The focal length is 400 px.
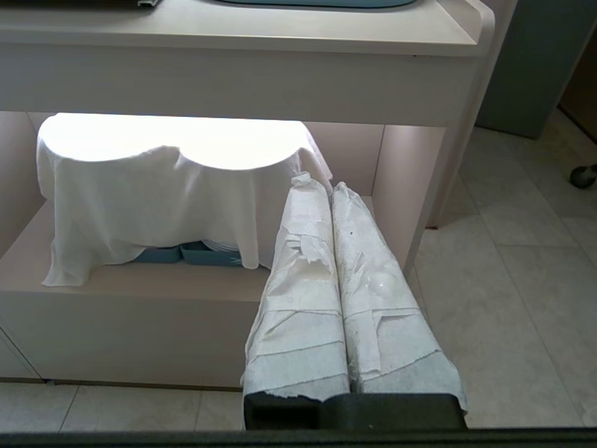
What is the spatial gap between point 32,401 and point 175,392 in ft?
1.224

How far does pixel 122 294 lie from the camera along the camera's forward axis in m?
0.814

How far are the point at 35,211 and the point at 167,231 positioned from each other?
0.418 meters

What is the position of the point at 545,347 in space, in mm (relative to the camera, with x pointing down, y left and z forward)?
(373, -745, 1215)

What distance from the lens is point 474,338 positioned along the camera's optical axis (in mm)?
1223

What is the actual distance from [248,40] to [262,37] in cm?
1.6

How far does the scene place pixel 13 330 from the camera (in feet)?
2.960

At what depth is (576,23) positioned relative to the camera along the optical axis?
5.675ft

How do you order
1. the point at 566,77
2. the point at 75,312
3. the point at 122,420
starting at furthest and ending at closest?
the point at 566,77
the point at 122,420
the point at 75,312

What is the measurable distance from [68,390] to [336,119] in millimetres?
1041

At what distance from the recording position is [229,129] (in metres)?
0.777

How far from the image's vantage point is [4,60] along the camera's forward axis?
48.6cm

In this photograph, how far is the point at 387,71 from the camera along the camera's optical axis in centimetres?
49.3

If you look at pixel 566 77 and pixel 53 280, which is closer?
pixel 53 280

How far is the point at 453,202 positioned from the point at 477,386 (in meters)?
0.792

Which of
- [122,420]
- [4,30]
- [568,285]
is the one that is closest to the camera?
[4,30]

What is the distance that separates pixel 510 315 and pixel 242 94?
1.169m

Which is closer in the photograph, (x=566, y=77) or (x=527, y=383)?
(x=527, y=383)

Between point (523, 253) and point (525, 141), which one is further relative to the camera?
point (525, 141)

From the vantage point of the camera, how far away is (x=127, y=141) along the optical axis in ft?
2.483

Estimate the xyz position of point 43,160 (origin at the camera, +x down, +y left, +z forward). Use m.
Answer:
(-0.126, 0.504, 0.787)

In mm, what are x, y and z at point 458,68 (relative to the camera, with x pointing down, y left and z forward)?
(-189, -193, 489)

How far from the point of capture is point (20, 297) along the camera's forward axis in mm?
821
